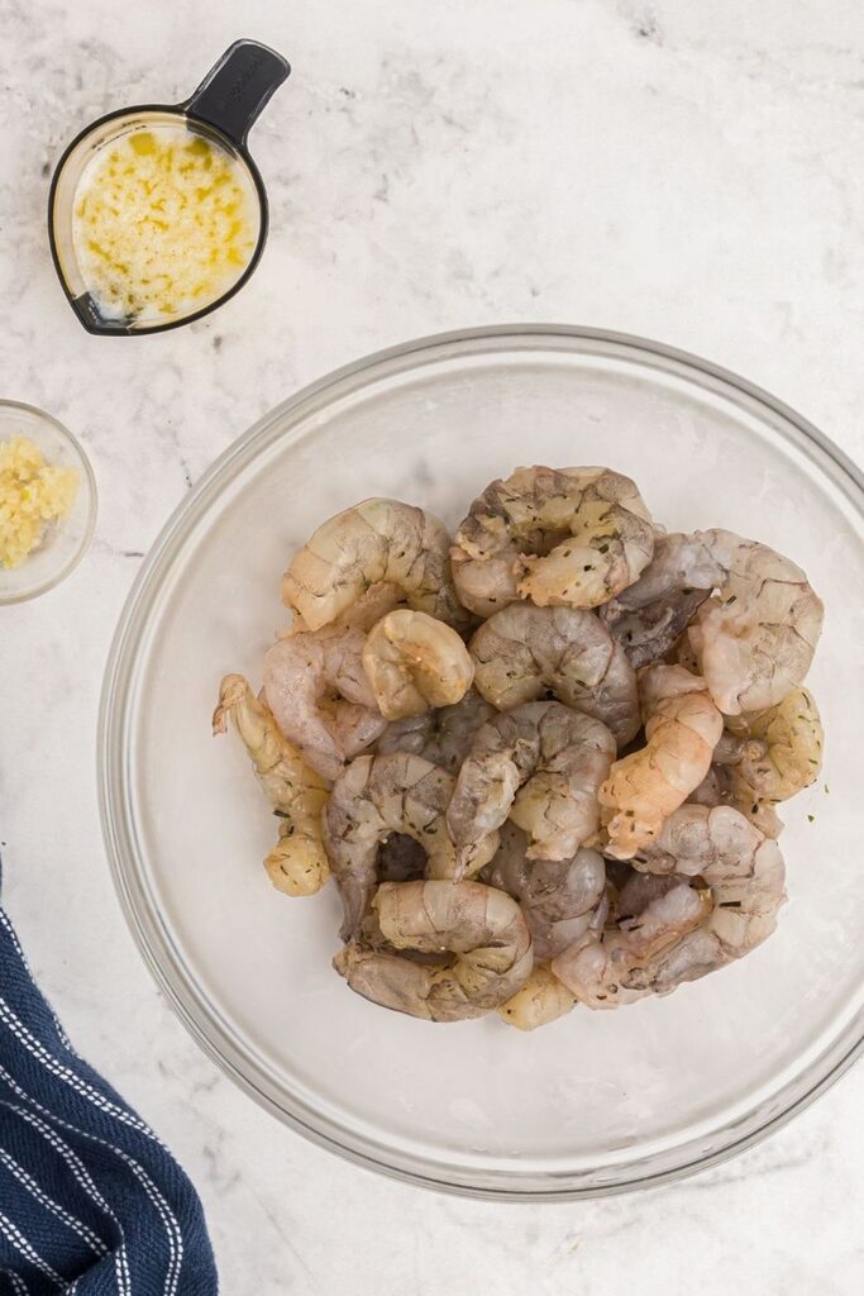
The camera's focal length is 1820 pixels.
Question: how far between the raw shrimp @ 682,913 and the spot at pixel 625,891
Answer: Somewhere around 18 mm.

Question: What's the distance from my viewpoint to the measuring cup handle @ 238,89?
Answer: Roughly 522 mm.

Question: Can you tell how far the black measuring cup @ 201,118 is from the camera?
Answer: 522 mm, roughly.

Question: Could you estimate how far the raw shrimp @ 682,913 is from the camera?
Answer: The raw shrimp @ 682,913 sits about 484 mm away.

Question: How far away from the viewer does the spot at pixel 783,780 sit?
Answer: Depth: 481 mm.

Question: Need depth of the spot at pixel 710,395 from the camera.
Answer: Close to 521 mm.

